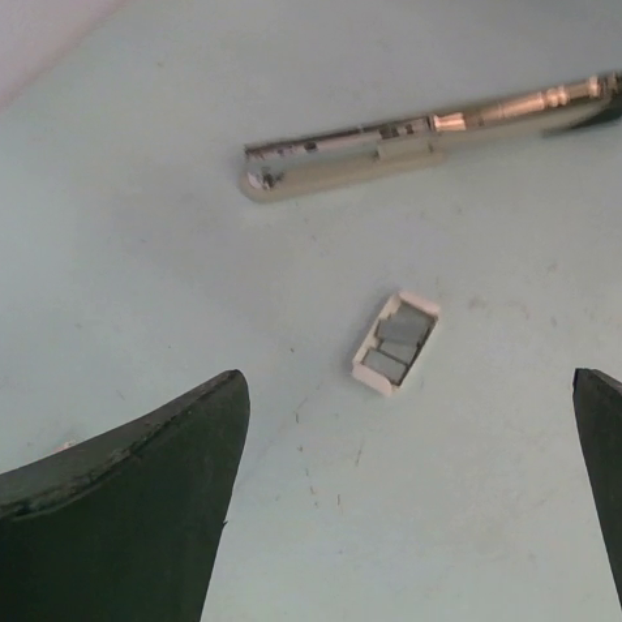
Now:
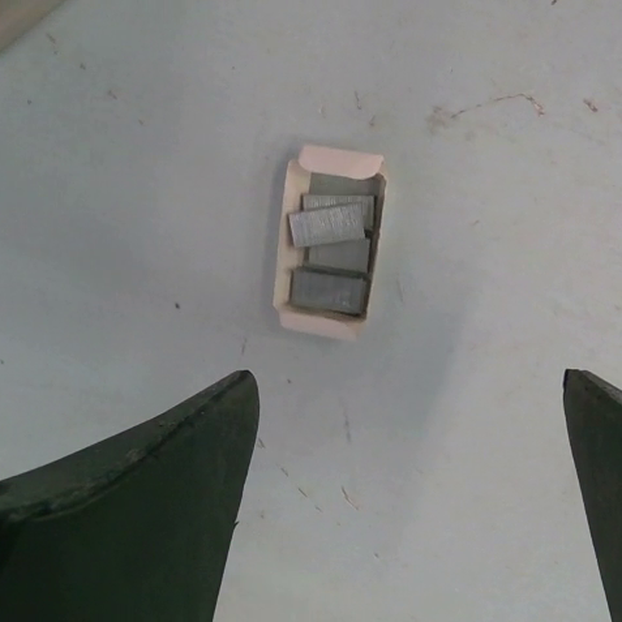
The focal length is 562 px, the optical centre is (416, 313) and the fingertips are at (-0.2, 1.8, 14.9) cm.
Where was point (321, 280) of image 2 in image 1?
[383, 358]
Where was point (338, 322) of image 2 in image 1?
[384, 381]
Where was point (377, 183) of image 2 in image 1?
[432, 321]
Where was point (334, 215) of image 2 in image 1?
[404, 327]
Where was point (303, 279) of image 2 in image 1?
[373, 354]
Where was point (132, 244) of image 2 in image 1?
[284, 309]
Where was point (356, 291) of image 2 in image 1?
[400, 371]
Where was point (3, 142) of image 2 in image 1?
[244, 240]
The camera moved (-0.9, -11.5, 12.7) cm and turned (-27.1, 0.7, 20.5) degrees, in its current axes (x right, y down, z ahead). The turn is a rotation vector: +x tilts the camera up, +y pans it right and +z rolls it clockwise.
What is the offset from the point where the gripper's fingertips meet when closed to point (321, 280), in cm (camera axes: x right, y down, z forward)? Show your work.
Same point in image 1: (383, 358)
Lens distortion: small
With the camera's turn undone = (383, 358) rotated by (27.1, -0.7, -20.5) degrees = (342, 97)
Parallax in y = 97 - 280 = -183 px
Pixels from centre = 97 - 313 = -216 px
Depth = (focal length · move down - pixels from centre · move ahead) / parallax = (562 · (-11.5) - (-216) · 12.7) / (-183) = (-6463 - (-2743.2)) / (-183) = -3719.8 / (-183) = 20.3 cm
Right of the camera = (x - centre x) · depth / focal length = (321 - 416) · 20.3 / 562 = -3.4 cm
Down from the camera = (y - centre y) · depth / focal length = (280 - 313) · 20.3 / 562 = -1.2 cm
From the fingertips = (right, down, depth) - fingertips = (-3.4, -1.2, 20.3) - (-0.2, 1.8, 14.9) = (-3.2, -3.0, 5.4) cm
Between the fingers? no
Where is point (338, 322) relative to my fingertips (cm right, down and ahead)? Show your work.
Same point in image 1: (384, 381)
Lens distortion: small
With the camera's turn undone = (384, 381) rotated by (27.1, -0.7, -20.5) degrees = (353, 121)
Parallax in y = 121 - 322 = -201 px
Pixels from centre = 121 - 313 = -192 px
Depth = (focal length · move down - pixels from centre · move ahead) / parallax = (562 · (-11.5) - (-192) · 12.7) / (-201) = (-6463 - (-2438.4)) / (-201) = -4024.6 / (-201) = 20.0 cm
Right of the camera = (x - centre x) · depth / focal length = (338 - 416) · 20.0 / 562 = -2.8 cm
Down from the camera = (y - centre y) · depth / focal length = (322 - 313) · 20.0 / 562 = 0.3 cm
From the fingertips = (right, down, depth) - fingertips = (-2.8, 0.3, 20.0) - (-0.2, 1.8, 14.9) = (-2.6, -1.5, 5.1) cm
Between the fingers? no
